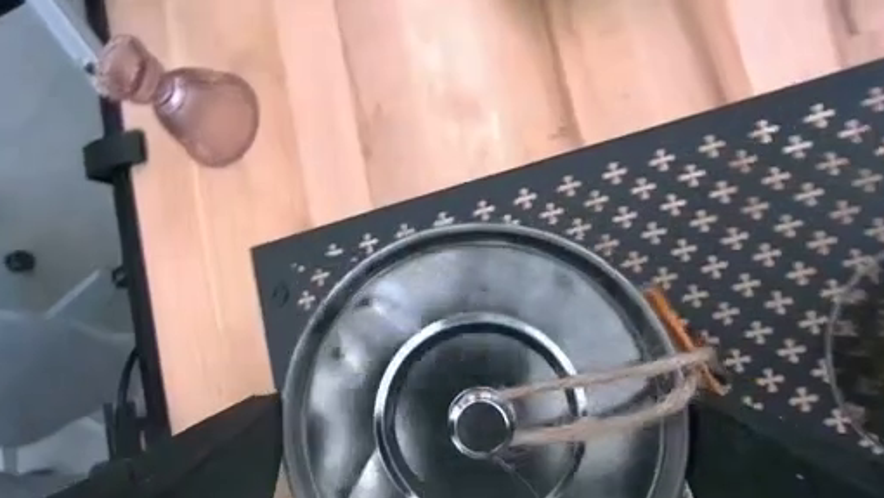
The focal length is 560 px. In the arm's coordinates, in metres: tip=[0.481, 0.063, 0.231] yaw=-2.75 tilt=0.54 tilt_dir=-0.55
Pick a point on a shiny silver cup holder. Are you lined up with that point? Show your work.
Shiny silver cup holder: pixel (477, 417)
Spot straight below the gripper: (483, 410)
Offset right in the image ~ 0.000 m
Offset up in the image ~ -0.001 m
Image right, in the arm's axes = (cos(yaw), sin(yaw)) = (cos(-2.75), sin(-2.75)) = (-0.924, -0.382)
Image up, in the arm's axes = (-sin(yaw), cos(yaw)) = (0.382, -0.924)
Move = offset right * image right + offset up * image up = 0.000 * (-0.924, -0.382) + (-0.001) * (0.382, -0.924) = (0.000, 0.001) m
Goal = tip + move = (0.481, 0.063) + (0.000, 0.001) = (0.481, 0.064) m
Distance to move = sqrt(0.000**2 + 0.001**2) = 0.001 m
Lined up (within 0.02 m)? 0.001 < 0.02, so yes
